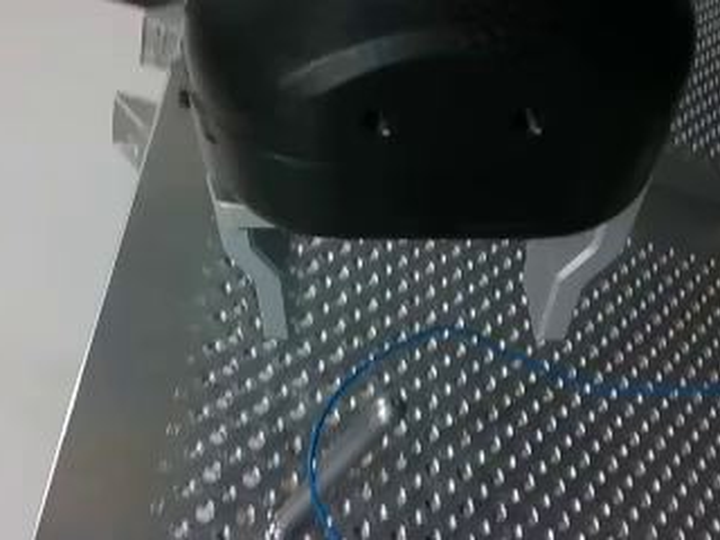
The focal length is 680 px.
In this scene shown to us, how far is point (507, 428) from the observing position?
412 mm

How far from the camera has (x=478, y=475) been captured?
1.269ft

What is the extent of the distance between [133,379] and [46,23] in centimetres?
31.7

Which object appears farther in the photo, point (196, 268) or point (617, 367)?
point (617, 367)

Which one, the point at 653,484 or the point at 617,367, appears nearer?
the point at 653,484

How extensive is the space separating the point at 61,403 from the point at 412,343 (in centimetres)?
20.0

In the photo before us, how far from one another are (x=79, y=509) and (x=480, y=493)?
0.687ft

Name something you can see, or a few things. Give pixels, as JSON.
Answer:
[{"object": "blue cable", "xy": [498, 352]}]

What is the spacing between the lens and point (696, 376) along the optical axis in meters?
0.483

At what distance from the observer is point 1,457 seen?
0.326 meters

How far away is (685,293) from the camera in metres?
0.528

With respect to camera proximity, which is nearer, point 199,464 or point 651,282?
point 199,464

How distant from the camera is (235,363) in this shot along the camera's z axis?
378mm

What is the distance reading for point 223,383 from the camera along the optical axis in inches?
14.54

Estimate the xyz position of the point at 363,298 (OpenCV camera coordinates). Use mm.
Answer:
(2, 18, 429)

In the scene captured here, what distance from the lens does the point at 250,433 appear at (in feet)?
1.176

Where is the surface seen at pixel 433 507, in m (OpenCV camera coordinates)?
(0.040, 0.130, 0.370)

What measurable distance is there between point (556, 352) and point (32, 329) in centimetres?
32.1
